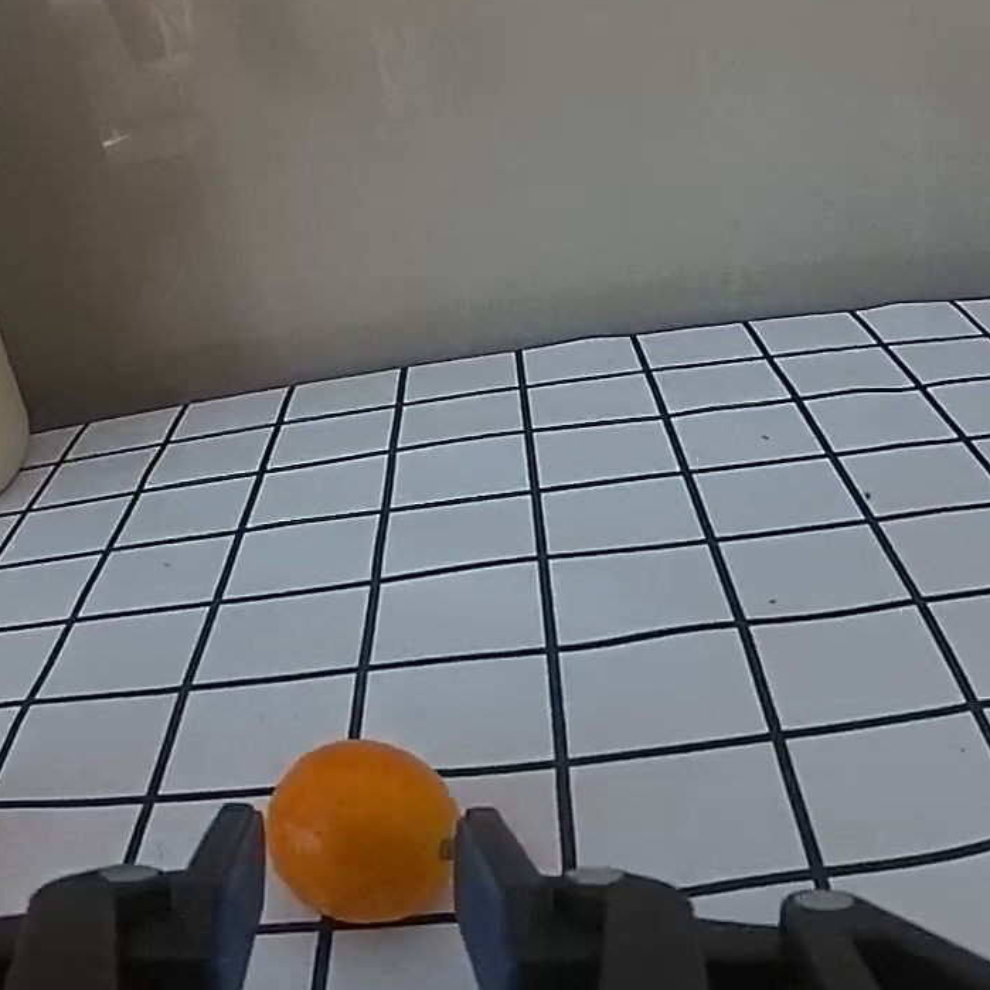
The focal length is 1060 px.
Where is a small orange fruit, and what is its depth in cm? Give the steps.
Pixel: (361, 817)
Edge pixels: (342, 921), (374, 741)
Size in the image = √((374 − 342)² + (921 − 741)²) = 183 px
Actual size ≈ 3.4 cm
Distance = focal length × actual size ÷ size in the image = 1060 × 3.4 ÷ 183 = 19.7 cm
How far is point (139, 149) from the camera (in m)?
0.415
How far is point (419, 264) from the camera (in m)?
0.429
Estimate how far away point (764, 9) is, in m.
0.354
